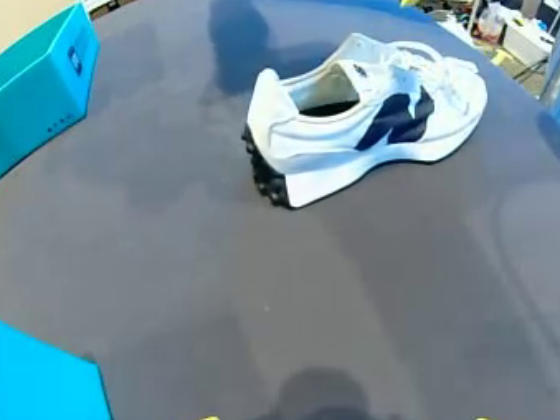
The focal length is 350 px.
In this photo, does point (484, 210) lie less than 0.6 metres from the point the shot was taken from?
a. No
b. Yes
b.
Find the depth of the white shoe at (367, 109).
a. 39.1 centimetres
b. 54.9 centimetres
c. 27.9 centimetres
c.
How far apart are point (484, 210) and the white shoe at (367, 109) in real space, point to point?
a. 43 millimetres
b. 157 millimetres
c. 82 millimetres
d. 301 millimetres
b.
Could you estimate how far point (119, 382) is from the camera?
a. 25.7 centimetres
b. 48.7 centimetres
a.
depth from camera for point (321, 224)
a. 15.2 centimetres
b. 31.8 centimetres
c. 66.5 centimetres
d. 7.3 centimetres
b.
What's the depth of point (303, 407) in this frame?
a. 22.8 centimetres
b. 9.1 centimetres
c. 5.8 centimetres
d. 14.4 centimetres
a.
